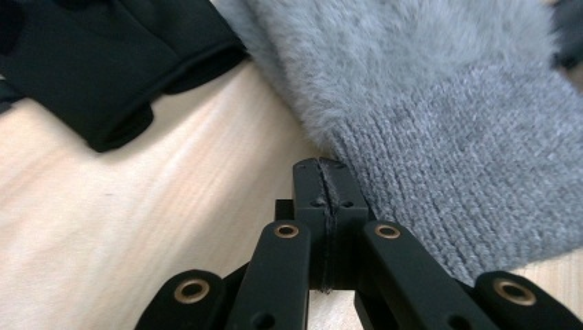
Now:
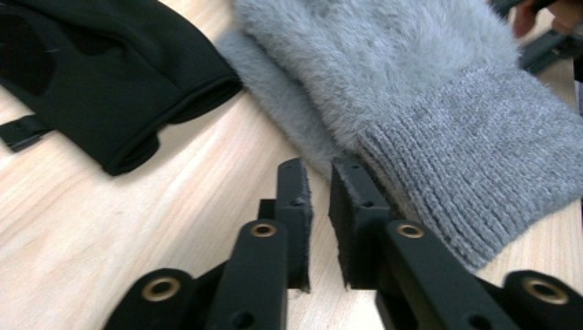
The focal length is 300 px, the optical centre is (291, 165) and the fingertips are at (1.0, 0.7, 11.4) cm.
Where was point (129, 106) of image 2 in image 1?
[118, 71]
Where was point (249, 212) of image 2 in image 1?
[256, 195]
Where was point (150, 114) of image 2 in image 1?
[143, 81]
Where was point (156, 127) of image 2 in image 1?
[149, 96]
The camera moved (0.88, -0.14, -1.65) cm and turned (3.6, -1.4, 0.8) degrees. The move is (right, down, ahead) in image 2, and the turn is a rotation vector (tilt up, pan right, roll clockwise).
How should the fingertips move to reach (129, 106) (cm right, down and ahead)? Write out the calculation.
Same point in image 1: (118, 71)
Lens distortion: small
Corrected for the turn = (118, 71) rotated by (-3.6, 1.4, -0.8) degrees = (129, 95)
Disparity in y = 95 - 106 = -11 px
Pixels from centre = 95 - 165 = -70 px
Depth = (focal length * move down - pixels from centre * move ahead) / disparity = (300 * (-0.14) - (-70) * (-1.65)) / (-11) = (-42 - 115.5) / (-11) = -157.5 / (-11) = 14.3 cm
Right of the camera = (x - centre x) * depth / focal length = (129 - 291) * 14.3 / 300 = -7.7 cm
Down from the camera = (y - centre y) * depth / focal length = (106 - 165) * 14.3 / 300 = -2.8 cm
Offset = (right, down, depth) - fingertips = (-7.7, -2.8, 14.3) - (1.0, 0.7, 11.4) = (-8.7, -3.5, 2.9) cm
If I closed now, would that point be between the fingertips? no
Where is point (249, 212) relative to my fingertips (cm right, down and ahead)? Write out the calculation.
Same point in image 1: (256, 195)
Lens distortion: small
Corrected for the turn = (256, 195) rotated by (-3.6, 1.4, -0.8) degrees = (264, 215)
Disparity in x = 264 - 249 = 15 px
Pixels from centre = 264 - 291 = -27 px
Depth = (focal length * move right - pixels from centre * move ahead) / disparity = (300 * 0.88 - (-27) * (-1.65)) / 15 = (264 - 44.55) / 15 = 219.45 / 15 = 14.6 cm
Right of the camera = (x - centre x) * depth / focal length = (249 - 291) * 14.6 / 300 = -2.0 cm
Down from the camera = (y - centre y) * depth / focal length = (212 - 165) * 14.6 / 300 = 2.3 cm
Offset = (right, down, depth) - fingertips = (-2.0, 2.3, 14.6) - (1.0, 0.7, 11.4) = (-3.0, 1.6, 3.2) cm
If I closed now, would that point be between the fingertips? no
